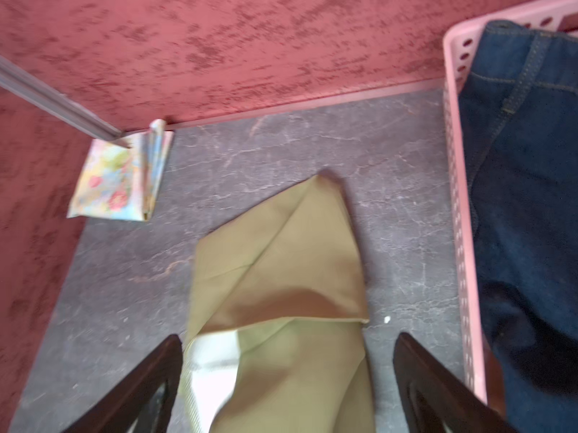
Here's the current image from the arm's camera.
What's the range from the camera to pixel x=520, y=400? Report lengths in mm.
About 155 mm.

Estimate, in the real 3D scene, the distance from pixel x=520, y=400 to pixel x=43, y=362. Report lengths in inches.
About 28.6 in.

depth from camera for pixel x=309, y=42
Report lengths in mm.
About 319 mm.

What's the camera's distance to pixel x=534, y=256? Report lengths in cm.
About 19.9 cm.

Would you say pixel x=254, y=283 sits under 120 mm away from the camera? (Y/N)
N.

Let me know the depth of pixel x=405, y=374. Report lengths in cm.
About 8.8 cm.

